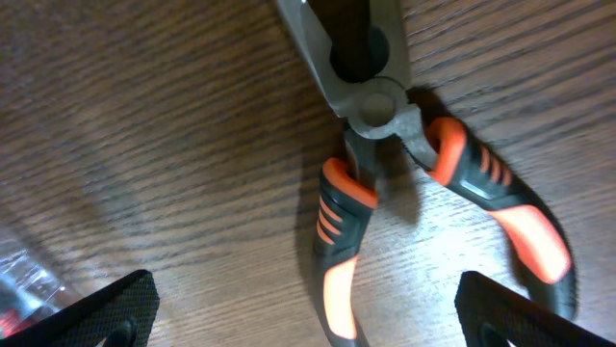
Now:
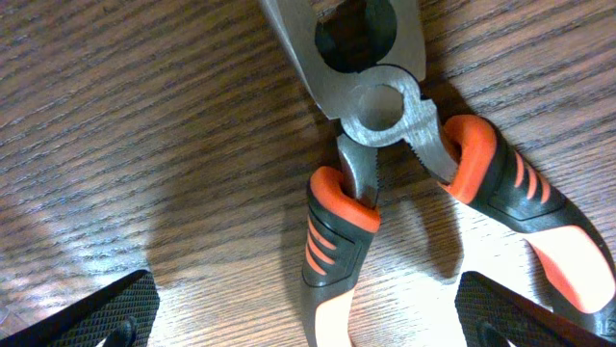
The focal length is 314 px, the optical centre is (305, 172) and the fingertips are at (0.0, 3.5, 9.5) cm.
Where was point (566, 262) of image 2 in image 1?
[528, 236]
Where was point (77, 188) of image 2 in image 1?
[133, 173]
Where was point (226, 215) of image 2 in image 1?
[252, 197]
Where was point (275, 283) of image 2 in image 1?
[289, 260]
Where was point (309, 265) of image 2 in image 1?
[319, 236]
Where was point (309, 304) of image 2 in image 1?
[318, 271]
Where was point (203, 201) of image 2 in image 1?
[234, 186]
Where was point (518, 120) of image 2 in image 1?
[488, 123]
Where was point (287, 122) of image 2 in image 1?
[305, 122]
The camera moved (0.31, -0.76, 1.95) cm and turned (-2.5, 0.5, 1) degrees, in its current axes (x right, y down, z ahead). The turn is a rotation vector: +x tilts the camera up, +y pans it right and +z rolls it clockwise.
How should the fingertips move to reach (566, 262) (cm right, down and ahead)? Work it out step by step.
Same point in image 1: (528, 236)
Lens distortion: small
Without the rotation = (528, 236) rotated by (2.5, -0.5, -1) degrees = (523, 218)
Parallax in y = 218 - 262 = -44 px
Pixels from centre = 218 - 172 = 46 px
Depth = (focal length * move down - pixels from centre * move ahead) / parallax = (314 * (-0.76) - 46 * 1.95) / (-44) = (-238.64 - 89.7) / (-44) = -328.34 / (-44) = 7.5 cm
Right of the camera = (x - centre x) * depth / focal length = (566 - 305) * 7.5 / 314 = 6.2 cm
Down from the camera = (y - centre y) * depth / focal length = (262 - 172) * 7.5 / 314 = 2.1 cm
Offset = (right, down, depth) - fingertips = (6.2, 2.1, 7.5) - (0.0, 3.5, 9.5) = (6.2, -1.4, -2.0) cm
If I closed now, would that point be between the fingertips? no
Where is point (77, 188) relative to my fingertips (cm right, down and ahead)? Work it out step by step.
Same point in image 1: (133, 173)
Lens distortion: small
Without the rotation = (133, 173) rotated by (2.5, -0.5, -1) degrees = (129, 162)
Parallax in x = 129 - 77 = 52 px
Pixels from centre = 129 - 305 = -176 px
Depth = (focal length * move right - pixels from centre * move ahead) / parallax = (314 * 0.31 - (-176) * 1.95) / 52 = (97.34 - (-343.2)) / 52 = 440.54 / 52 = 8.5 cm
Right of the camera = (x - centre x) * depth / focal length = (77 - 305) * 8.5 / 314 = -6.2 cm
Down from the camera = (y - centre y) * depth / focal length = (188 - 172) * 8.5 / 314 = 0.4 cm
Offset = (right, down, depth) - fingertips = (-6.2, 0.4, 8.5) - (0.0, 3.5, 9.5) = (-6.2, -3.1, -1.0) cm
If I closed now, would that point be between the fingertips? no
